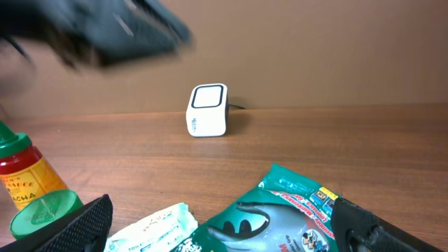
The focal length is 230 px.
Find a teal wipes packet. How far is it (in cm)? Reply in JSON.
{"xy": [276, 220], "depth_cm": 26.4}
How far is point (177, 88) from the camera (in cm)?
64.8
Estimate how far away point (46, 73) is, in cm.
72.8
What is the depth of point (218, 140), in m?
0.503
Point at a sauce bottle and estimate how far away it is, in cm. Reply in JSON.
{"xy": [30, 178], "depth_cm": 27.1}
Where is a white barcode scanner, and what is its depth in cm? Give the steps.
Position in the image: (207, 110)
Edges: (187, 110), (228, 110)
Size in pixels = 228 - 187 = 41 px
Real size ≈ 9.4 cm
Distance from the camera = focal length × real size / size in pixels = 230 × 9.4 / 41 = 52.7 cm
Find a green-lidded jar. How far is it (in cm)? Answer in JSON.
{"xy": [59, 202], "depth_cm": 25.9}
